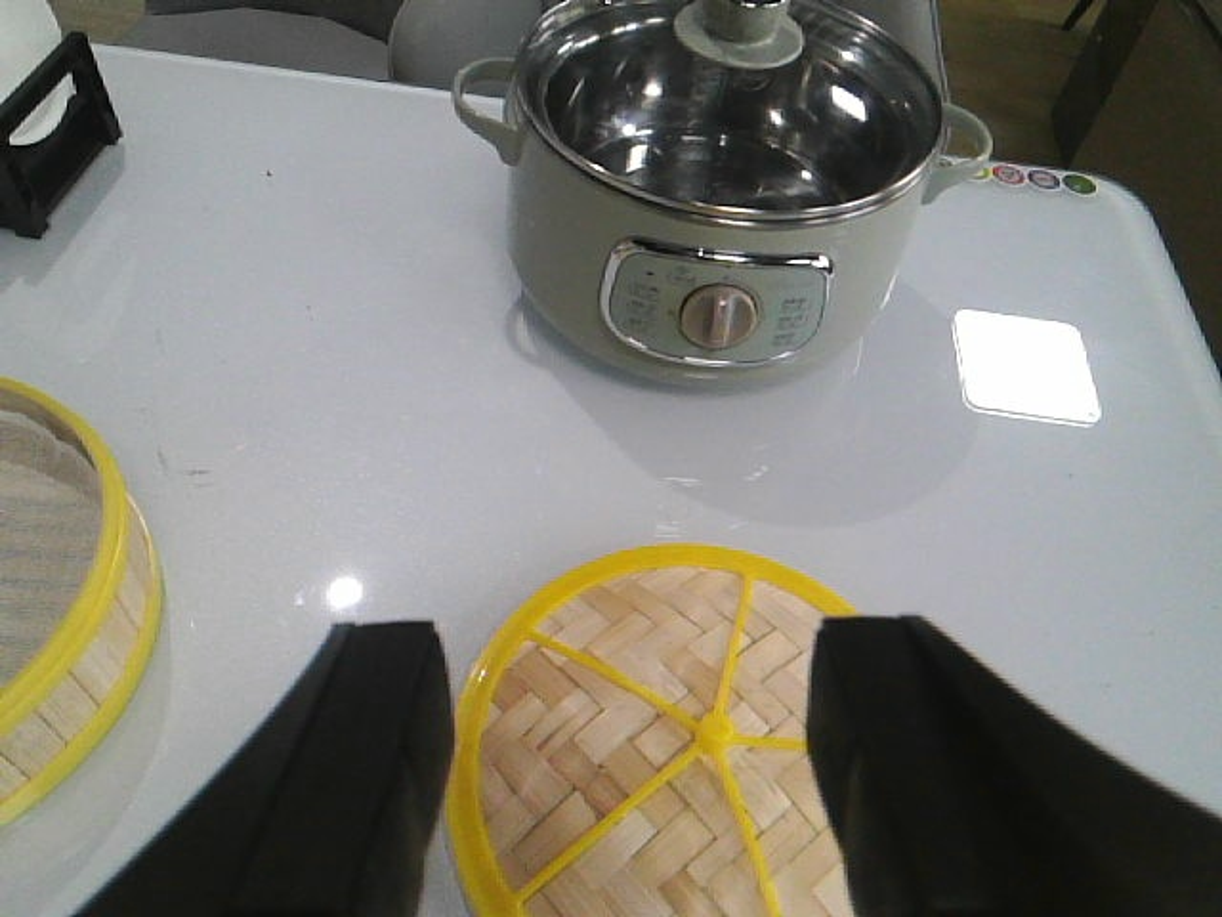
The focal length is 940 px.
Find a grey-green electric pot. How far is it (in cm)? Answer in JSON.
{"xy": [701, 258], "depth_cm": 47.2}
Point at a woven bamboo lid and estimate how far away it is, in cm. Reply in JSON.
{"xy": [634, 778], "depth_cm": 38.7}
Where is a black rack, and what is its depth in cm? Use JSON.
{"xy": [41, 170], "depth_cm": 60.9}
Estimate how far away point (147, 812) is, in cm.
39.6
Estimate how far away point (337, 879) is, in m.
0.076
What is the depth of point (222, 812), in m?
0.082
